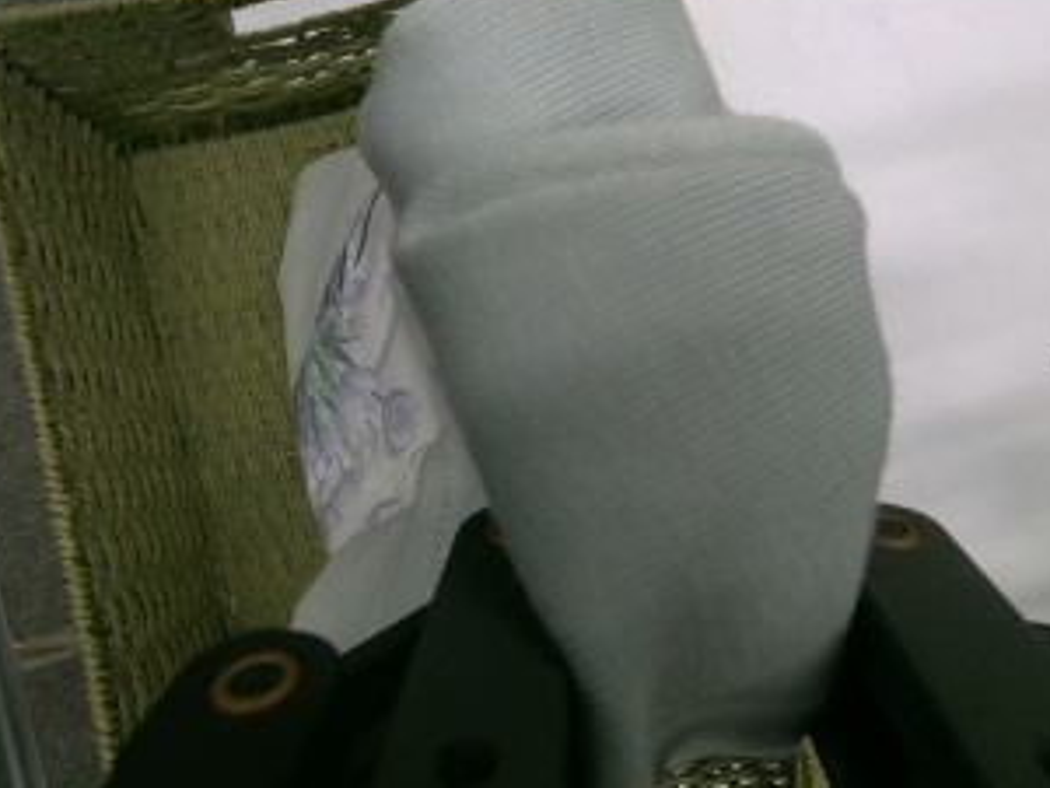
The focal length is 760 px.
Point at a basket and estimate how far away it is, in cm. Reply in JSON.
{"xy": [152, 117], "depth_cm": 38.2}
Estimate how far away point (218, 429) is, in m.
0.398
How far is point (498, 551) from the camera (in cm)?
8.0
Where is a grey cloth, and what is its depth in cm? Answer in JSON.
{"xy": [628, 250], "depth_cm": 6.0}
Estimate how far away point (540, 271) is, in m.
0.061
